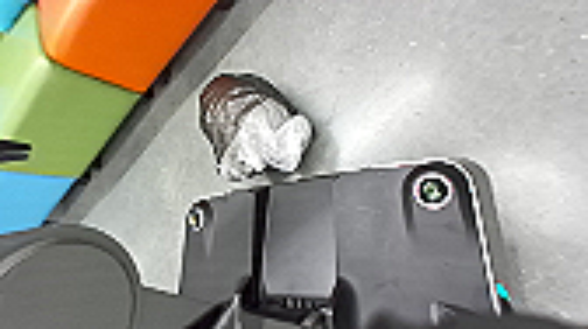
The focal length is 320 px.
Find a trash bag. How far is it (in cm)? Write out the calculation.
Pixel: (257, 131)
Edge pixels: (205, 132), (298, 114)
Size in the image = √((298 − 205)² + (132 − 114)²) = 95 px
True size ≈ 26.8 cm
Depth = focal length × true size ÷ size in the image = 320 × 26.8 ÷ 95 = 90.3 cm
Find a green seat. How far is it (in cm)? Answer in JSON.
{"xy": [64, 110], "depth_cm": 122.8}
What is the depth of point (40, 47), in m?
1.073
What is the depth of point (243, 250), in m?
0.678
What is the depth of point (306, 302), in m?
0.590
